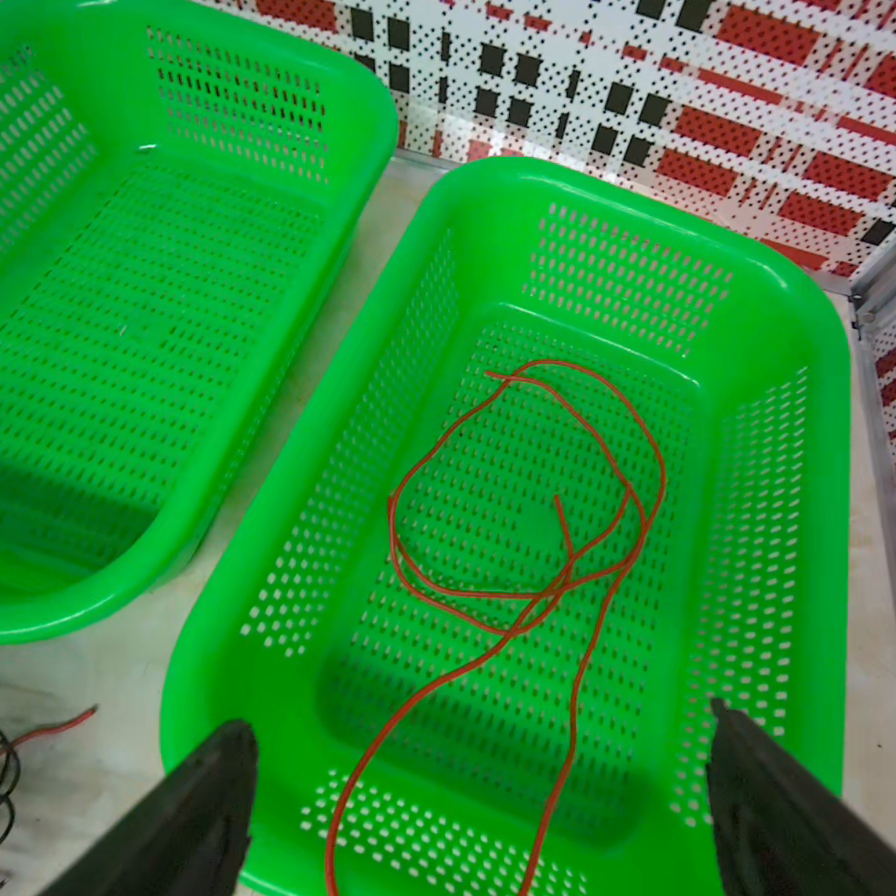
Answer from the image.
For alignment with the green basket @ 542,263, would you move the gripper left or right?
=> Right.
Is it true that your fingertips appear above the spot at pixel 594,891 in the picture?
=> Yes.
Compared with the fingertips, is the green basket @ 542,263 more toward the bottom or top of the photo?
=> Top.
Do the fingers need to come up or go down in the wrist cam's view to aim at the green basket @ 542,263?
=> Up.
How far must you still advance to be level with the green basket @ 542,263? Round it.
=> Approximately 34 centimetres.
